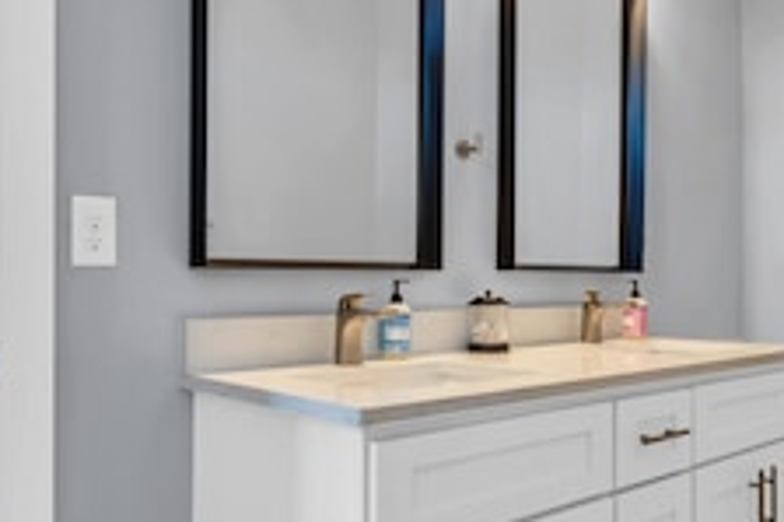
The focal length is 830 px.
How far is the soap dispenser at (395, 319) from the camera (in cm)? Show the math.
Endpoints: (394, 279), (394, 359)
Real size ≈ 16.9 cm
Size in the image = 359 - 279 = 80 px
Distance from the camera = focal length · real size / size in the image = 830 · 16.9 / 80 = 175.3 cm
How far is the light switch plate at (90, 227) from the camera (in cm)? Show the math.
Endpoints: (93, 194), (93, 268)
Real size ≈ 12.3 cm
Size in the image = 268 - 194 = 74 px
Distance from the camera = focal length · real size / size in the image = 830 · 12.3 / 74 = 138.0 cm
